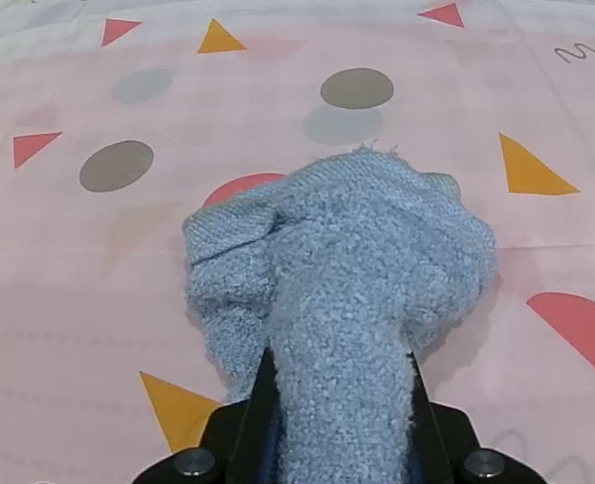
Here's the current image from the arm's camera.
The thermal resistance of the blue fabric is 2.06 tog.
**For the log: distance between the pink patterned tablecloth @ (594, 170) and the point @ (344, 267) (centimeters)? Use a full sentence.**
The distance from the pink patterned tablecloth @ (594, 170) to the point @ (344, 267) is 12.4 centimetres.

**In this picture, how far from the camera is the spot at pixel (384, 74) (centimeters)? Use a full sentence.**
From the viewpoint of this photo, the spot at pixel (384, 74) is 21.5 centimetres away.

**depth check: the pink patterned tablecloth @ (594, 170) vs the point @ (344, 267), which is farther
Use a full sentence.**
Comparing the pink patterned tablecloth @ (594, 170) with the point @ (344, 267), the object at greater depth is the pink patterned tablecloth.

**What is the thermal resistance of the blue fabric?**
The thermal resistance of the blue fabric is 2.06 tog.

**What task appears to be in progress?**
The gripper appears to be picking up or moving a piece of fabric over a patterned cloth.

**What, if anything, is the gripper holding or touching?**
The gripper is holding a light blue, fuzzy piece of fabric that resembles a towel.

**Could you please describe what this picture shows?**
The picture shows a light blue, fuzzy piece of fabric between the black jaws of a gripper, above a pink cloth printed with colourful geometric shapes.

